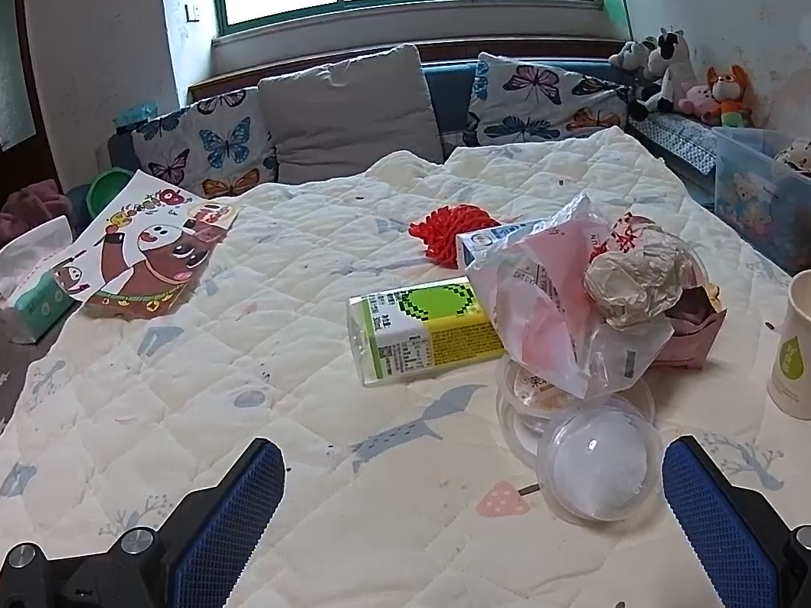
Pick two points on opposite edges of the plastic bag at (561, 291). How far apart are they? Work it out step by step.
Physical size: about 10.3 cm
Opposite edges: (523, 229), (621, 390)
Apparent size = sqrt((621 - 523)^2 + (390 - 229)^2) = 188 px
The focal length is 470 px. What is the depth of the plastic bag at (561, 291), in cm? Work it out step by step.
Depth = focal length * physical size / apparent size = 470 * 10.3 / 188 = 25.8 cm
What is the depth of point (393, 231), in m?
0.50
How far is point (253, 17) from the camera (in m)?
1.96
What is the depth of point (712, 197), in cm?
127.9
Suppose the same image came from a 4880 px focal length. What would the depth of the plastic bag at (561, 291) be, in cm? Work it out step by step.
Depth = focal length * physical size / apparent size = 4880 * 10.3 / 188 = 267.4 cm
